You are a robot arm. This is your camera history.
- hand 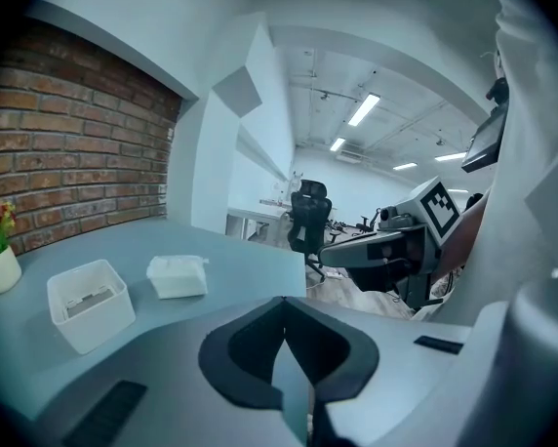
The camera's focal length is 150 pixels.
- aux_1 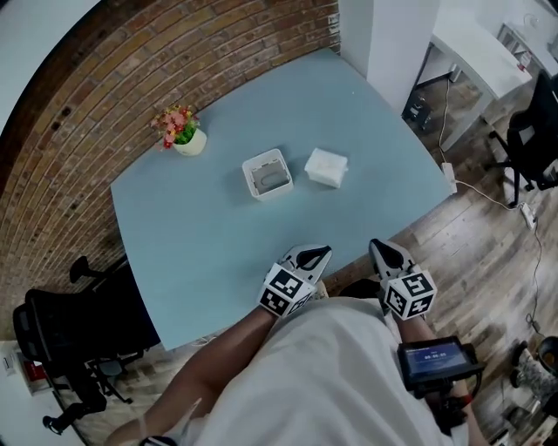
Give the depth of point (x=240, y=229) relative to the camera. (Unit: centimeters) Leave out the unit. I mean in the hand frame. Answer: 200.2
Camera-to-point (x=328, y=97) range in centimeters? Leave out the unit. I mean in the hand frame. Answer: 227.8
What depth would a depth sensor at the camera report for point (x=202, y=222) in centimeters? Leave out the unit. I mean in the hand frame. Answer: 84.3
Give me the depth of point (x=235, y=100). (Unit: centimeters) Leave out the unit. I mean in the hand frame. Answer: 76.4
